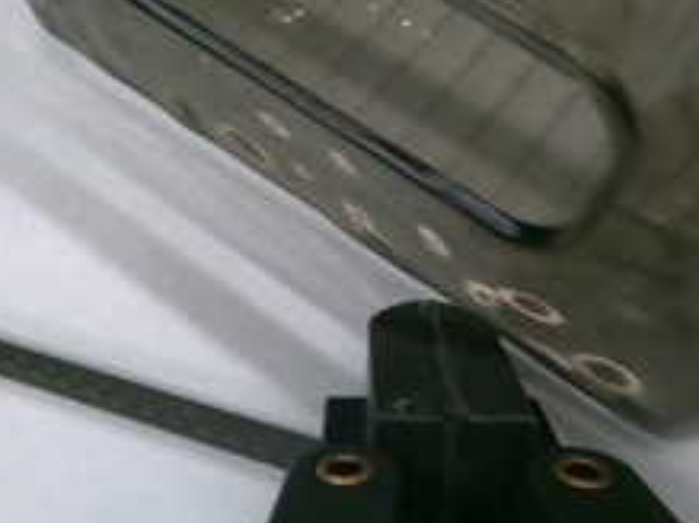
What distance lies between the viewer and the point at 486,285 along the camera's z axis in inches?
3.94

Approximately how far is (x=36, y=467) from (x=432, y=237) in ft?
0.231

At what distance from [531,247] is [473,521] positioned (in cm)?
3.4

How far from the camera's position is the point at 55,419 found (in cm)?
11.0

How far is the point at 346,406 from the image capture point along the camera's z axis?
3.36 inches

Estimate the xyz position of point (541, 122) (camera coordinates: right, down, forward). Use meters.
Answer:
(0.037, -0.027, 0.135)

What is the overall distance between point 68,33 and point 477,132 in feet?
0.266

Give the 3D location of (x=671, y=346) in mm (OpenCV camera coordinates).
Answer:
(40, 11, 85)

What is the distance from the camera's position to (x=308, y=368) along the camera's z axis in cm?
11.3

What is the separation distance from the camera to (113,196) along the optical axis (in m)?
0.129

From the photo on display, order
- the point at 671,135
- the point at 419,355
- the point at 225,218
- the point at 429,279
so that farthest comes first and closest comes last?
the point at 225,218, the point at 429,279, the point at 419,355, the point at 671,135

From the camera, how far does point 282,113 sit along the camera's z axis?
10.2 cm

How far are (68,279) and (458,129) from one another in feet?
0.251

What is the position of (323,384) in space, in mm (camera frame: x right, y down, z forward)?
(-4, 20, 111)

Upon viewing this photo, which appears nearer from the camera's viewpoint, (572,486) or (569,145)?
(572,486)

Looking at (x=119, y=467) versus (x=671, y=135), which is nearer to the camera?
(x=671, y=135)

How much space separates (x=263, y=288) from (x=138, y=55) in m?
0.046

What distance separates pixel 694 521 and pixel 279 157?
86mm

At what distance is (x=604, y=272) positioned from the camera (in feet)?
0.269

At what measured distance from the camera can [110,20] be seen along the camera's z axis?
118 mm

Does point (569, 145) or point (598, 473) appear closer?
point (598, 473)

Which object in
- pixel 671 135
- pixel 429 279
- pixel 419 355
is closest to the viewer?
pixel 671 135

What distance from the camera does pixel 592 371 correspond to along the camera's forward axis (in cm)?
10.2
